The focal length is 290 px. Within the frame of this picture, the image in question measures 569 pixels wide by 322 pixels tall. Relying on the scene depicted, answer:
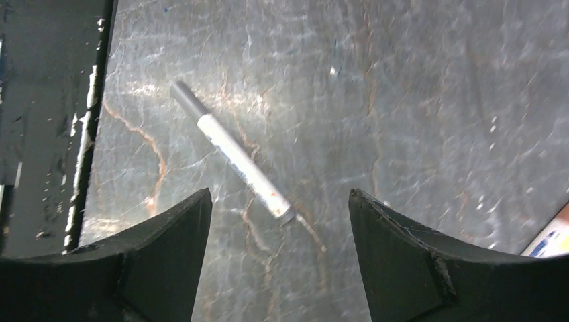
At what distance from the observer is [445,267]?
0.061m

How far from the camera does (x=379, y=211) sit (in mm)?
108

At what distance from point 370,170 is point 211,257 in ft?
0.429

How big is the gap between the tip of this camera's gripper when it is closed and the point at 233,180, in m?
0.067

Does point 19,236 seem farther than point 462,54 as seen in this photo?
No

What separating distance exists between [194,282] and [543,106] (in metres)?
0.279

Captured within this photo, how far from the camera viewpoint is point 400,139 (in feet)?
0.710

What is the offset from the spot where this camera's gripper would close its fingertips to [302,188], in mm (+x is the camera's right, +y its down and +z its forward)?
(15, 3, 61)

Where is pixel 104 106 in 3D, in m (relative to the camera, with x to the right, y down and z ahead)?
(-0.125, -0.039, 0.202)

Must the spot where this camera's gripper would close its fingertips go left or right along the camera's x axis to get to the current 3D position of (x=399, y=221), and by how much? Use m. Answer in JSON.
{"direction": "right", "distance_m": 0.041}

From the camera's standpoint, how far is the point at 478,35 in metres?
0.224

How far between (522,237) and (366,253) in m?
0.183

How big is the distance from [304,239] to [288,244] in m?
0.013

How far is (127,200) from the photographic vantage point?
201 millimetres

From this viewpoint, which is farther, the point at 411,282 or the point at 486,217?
the point at 486,217

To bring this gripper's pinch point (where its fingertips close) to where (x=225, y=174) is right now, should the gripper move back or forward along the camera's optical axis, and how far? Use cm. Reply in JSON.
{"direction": "forward", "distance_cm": 5.7}

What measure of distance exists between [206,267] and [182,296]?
0.338 ft

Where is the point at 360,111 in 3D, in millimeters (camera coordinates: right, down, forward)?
(58, -38, 215)

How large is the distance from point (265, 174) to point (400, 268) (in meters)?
0.135

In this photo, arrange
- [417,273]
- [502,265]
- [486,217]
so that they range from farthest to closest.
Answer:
[486,217] > [417,273] > [502,265]

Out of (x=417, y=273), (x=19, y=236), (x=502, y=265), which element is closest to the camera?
(x=502, y=265)

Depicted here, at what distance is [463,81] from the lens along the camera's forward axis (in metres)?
0.222

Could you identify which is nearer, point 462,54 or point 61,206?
point 61,206

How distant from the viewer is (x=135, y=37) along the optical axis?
0.205 meters

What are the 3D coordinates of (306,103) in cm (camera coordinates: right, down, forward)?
(1.8, -4.3, 21.2)

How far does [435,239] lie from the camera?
82 millimetres

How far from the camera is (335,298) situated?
209 mm
